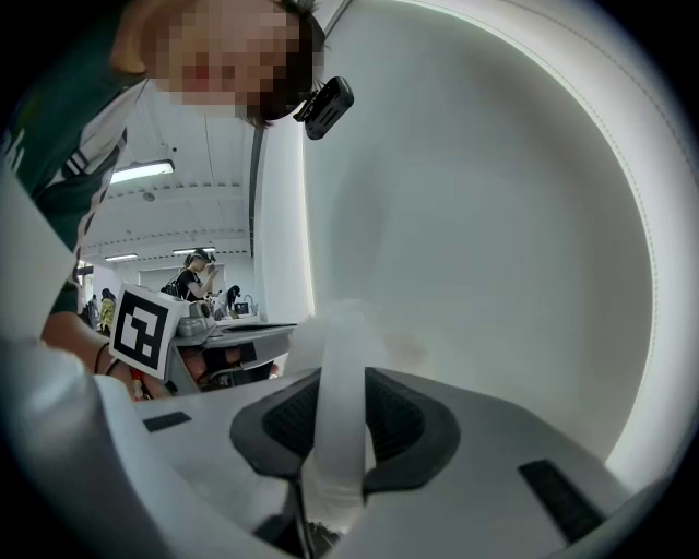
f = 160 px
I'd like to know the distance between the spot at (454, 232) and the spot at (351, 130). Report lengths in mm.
391 millimeters
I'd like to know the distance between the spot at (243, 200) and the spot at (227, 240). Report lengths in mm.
1790 millimeters
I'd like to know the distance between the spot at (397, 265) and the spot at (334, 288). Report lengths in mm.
249 millimeters
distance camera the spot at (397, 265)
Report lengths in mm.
278 millimeters
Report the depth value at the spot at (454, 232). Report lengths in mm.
184 millimeters
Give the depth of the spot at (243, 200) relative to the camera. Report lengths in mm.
2199 millimeters
